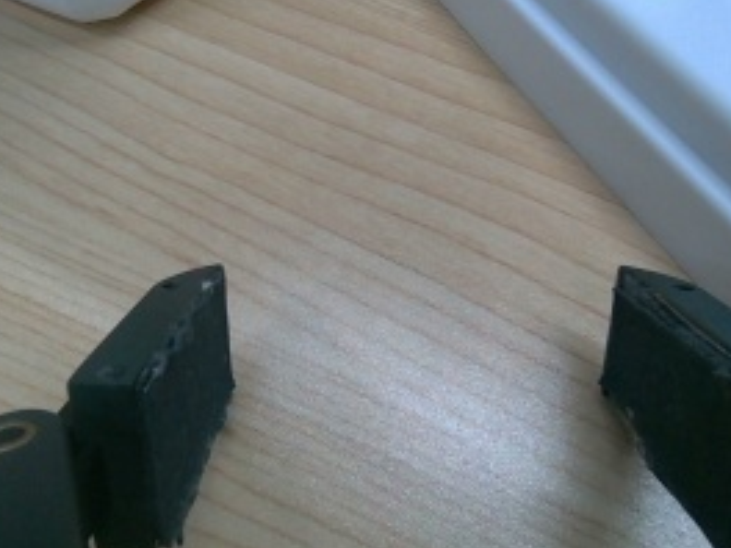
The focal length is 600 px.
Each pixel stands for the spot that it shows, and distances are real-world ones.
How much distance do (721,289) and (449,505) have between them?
0.210ft

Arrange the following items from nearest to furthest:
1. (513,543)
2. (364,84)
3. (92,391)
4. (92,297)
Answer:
(92,391)
(513,543)
(92,297)
(364,84)

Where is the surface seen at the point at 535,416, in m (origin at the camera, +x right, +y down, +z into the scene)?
(0.030, 0.025, 0.105)

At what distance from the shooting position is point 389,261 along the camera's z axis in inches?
4.73

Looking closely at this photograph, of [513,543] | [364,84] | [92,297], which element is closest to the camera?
[513,543]

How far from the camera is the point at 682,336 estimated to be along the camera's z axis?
0.07 metres

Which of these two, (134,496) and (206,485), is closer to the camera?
(134,496)

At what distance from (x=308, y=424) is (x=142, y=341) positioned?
0.04 m

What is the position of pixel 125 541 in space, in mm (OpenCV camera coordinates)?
(-26, 30, 66)

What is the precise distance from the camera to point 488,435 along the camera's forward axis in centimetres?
10.3

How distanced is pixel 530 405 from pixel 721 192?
1.97 inches

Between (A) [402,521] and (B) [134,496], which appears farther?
(A) [402,521]

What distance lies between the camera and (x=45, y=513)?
5.2cm

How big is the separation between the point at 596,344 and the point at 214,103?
99 millimetres

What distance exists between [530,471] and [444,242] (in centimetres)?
4.7

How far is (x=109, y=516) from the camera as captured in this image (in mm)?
65

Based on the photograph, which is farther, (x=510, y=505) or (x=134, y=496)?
(x=510, y=505)

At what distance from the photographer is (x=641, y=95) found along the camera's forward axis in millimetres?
113

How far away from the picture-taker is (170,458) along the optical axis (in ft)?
0.23

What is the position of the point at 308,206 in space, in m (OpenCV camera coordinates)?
(-0.012, -0.014, 0.127)

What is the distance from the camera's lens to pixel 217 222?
0.12 meters

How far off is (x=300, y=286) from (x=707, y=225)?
0.08 metres

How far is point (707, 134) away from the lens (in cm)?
10.4
